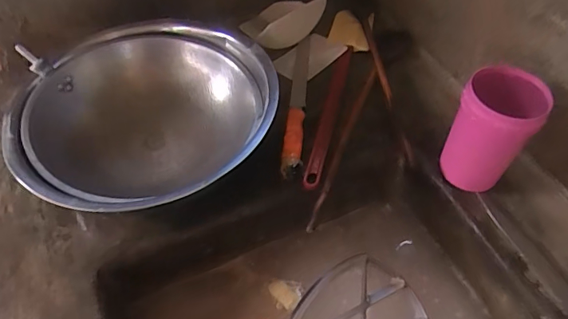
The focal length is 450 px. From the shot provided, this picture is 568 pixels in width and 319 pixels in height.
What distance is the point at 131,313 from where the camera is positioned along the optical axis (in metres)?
0.566

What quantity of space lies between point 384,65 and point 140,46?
1.255 ft

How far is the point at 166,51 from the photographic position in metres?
0.664

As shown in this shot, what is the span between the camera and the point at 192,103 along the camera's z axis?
2.182 feet

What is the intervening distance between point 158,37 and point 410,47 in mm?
400

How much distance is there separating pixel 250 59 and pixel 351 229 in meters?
0.283

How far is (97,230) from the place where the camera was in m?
0.555

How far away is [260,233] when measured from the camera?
23.97 inches

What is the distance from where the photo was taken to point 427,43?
28.45 inches

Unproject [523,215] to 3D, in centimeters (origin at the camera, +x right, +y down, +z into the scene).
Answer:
(29.2, 6.9, 55.0)

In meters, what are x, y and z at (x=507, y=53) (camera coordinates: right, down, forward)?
(0.290, -0.138, 0.585)

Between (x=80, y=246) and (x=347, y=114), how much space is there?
38.6 centimetres

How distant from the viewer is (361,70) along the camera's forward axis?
708 mm

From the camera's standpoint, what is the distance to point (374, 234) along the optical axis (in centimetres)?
65.4

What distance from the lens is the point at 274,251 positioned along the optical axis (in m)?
0.644

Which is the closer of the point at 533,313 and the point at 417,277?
the point at 533,313

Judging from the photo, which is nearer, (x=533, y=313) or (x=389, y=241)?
(x=533, y=313)

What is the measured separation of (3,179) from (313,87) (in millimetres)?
452

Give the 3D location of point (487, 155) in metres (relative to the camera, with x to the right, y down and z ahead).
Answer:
(0.239, -0.004, 0.528)

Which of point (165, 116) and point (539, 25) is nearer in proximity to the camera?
point (539, 25)

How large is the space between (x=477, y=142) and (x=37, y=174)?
0.504m
